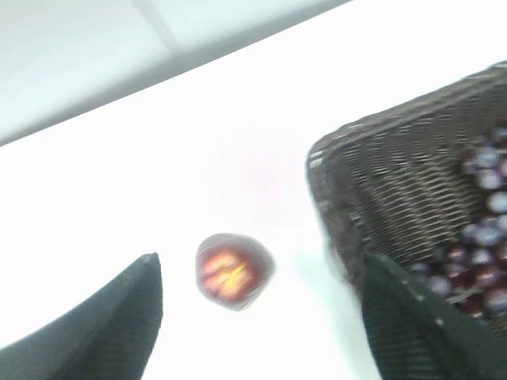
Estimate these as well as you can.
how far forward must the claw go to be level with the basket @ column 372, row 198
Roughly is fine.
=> About 22 cm, forward only.
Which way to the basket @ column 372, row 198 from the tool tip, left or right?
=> I'm going with right.
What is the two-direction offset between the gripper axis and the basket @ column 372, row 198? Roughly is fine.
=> It's 10 cm right and 7 cm down in the gripper's frame.
